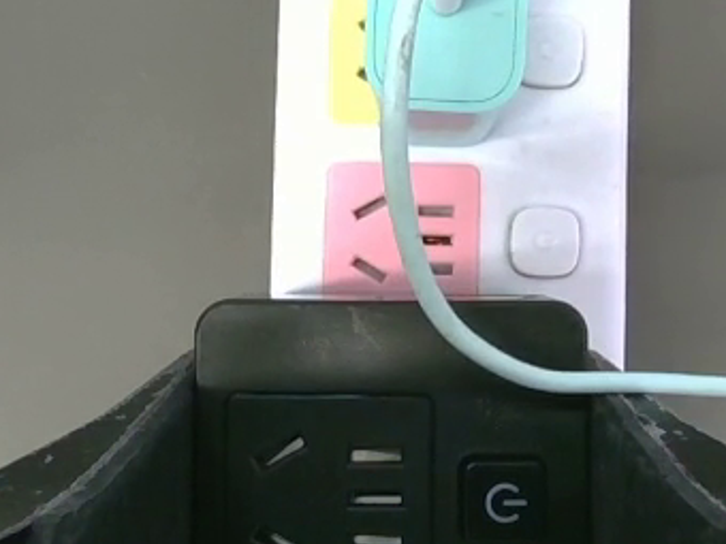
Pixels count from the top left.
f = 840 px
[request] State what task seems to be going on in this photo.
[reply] The gripper seems to be plugging in, unplugging or otherwise handling something at a power strip.
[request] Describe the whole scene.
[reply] A white power strip with yellow and pink socket panels and white square buttons lies on a plain grey-brown surface. A teal plug is inserted near the top, and its pale cable curves down and off to the right. At the bottom, a black block with socket slots and a power-symbol button sits between two dark, worn gripper fingers.
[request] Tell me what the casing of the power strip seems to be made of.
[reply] Hard white plastic
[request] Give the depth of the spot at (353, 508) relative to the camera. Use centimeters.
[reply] 12.6
